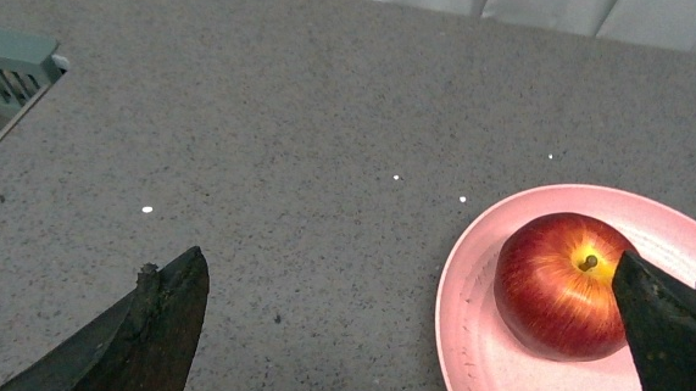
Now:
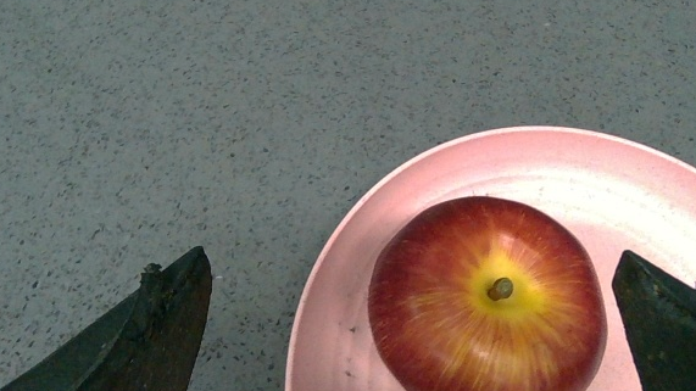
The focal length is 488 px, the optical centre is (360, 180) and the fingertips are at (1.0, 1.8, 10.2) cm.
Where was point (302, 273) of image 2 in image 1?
[429, 262]
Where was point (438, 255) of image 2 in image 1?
[553, 236]
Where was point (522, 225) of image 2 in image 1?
[602, 230]
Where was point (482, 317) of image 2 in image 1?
[580, 273]
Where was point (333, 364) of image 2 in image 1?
[456, 320]
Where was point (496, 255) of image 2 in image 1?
[587, 242]
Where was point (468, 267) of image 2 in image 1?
[570, 246]
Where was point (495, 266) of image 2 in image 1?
[586, 248]
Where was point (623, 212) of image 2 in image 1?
[655, 254]
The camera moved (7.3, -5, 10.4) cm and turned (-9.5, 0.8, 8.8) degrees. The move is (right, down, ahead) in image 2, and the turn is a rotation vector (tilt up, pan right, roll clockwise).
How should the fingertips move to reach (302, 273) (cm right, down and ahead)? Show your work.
Same point in image 1: (429, 262)
Lens distortion: small
With the camera's turn undone = (429, 262) rotated by (9.5, -0.8, -8.8) degrees = (427, 170)
Shift in x = 427 − 302 = 125 px
Pixels from centre = 427 − 360 = 67 px
Depth = (focal length × move right − pixels from centre × move ahead) / shift = (488 × 7.3 − 67 × 10.4) / 125 = (3562.4 − 696.8) / 125 = 2865.6 / 125 = 22.9 cm
Right of the camera = (x − centre x) × depth / focal length = (302 − 360) × 22.9 / 488 = -2.7 cm
Down from the camera = (y − centre y) × depth / focal length = (273 − 180) × 22.9 / 488 = 4.4 cm
Offset = (right, down, depth) − fingertips = (-2.7, 4.4, 22.9) − (1.0, 1.8, 10.2) = (-3.7, 2.6, 12.7) cm
Between the fingers? no
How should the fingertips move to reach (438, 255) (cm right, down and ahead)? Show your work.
Same point in image 1: (553, 236)
Lens distortion: small
With the camera's turn undone = (553, 236) rotated by (9.5, -0.8, -8.8) degrees = (545, 126)
Shift in y = 126 − 255 = -129 px
Pixels from centre = 126 − 180 = -54 px
Depth = (focal length × move down − pixels from centre × move ahead) / shift = (488 × (-5) − (-54) × 10.4) / (-129) = (-2440 − (-561.6)) / (-129) = -1878.4 / (-129) = 14.6 cm
Right of the camera = (x − centre x) × depth / focal length = (438 − 360) × 14.6 / 488 = 2.3 cm
Down from the camera = (y − centre y) × depth / focal length = (255 − 180) × 14.6 / 488 = 2.2 cm
Offset = (right, down, depth) − fingertips = (2.3, 2.2, 14.6) − (1.0, 1.8, 10.2) = (1.3, 0.4, 4.4) cm
Between the fingers? no
